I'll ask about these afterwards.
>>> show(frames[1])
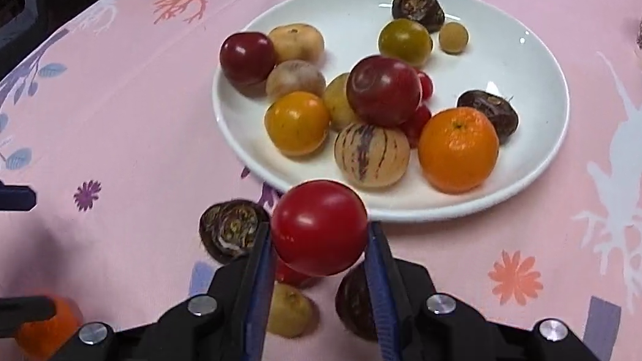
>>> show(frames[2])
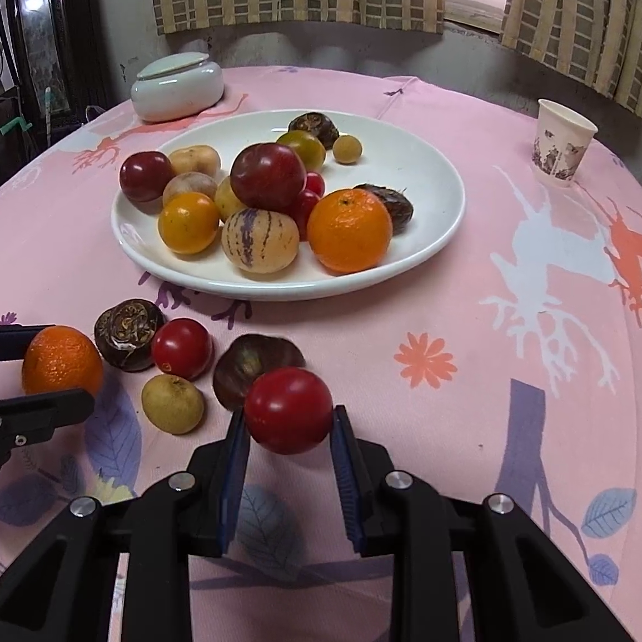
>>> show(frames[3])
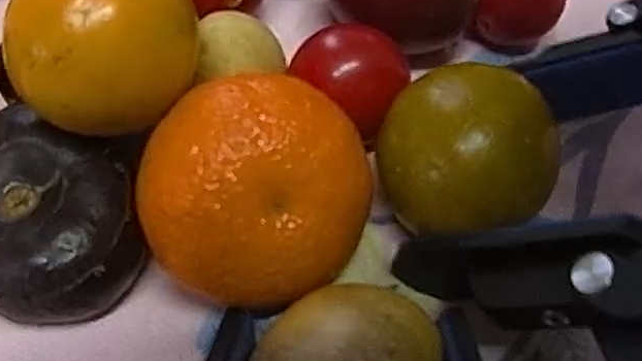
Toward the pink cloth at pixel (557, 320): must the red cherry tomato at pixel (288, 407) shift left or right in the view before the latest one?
right
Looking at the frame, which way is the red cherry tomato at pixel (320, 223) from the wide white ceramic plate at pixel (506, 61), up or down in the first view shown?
down
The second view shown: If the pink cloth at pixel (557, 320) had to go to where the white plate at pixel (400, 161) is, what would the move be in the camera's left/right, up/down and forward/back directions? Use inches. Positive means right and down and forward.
(-3.0, -5.6, 3.6)
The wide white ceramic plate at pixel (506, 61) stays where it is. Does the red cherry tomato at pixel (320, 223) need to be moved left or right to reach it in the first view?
right
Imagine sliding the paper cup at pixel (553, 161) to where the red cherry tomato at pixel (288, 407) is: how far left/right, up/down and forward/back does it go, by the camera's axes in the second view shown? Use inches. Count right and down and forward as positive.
(-10.9, 8.0, -5.6)
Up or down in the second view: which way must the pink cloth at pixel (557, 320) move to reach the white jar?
up
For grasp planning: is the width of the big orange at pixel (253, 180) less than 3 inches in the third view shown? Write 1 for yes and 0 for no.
1
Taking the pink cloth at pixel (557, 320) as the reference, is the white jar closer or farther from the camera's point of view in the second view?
farther
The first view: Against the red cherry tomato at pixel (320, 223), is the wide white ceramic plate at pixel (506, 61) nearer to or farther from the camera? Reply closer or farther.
farther
